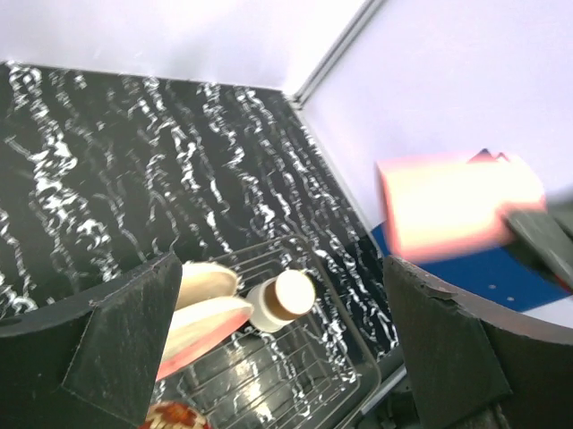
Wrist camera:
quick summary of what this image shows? A wrist-camera view between two dark gripper fingers, showing a wire rack holding pale dishes, with a blurred pinkish object off to the right.
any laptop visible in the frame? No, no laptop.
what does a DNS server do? It translates domain names into IP addresses.
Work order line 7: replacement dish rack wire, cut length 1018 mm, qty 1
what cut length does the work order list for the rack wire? The listed cut length is 1018 mm.
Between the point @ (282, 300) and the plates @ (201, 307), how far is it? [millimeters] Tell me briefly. Roughly 189 millimetres in a straight line.
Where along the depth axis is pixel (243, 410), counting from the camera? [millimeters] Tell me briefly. Close to 478 millimetres.
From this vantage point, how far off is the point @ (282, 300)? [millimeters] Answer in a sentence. Its depth is about 474 millimetres.
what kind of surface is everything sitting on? It's a black marble-look surface with white veining.
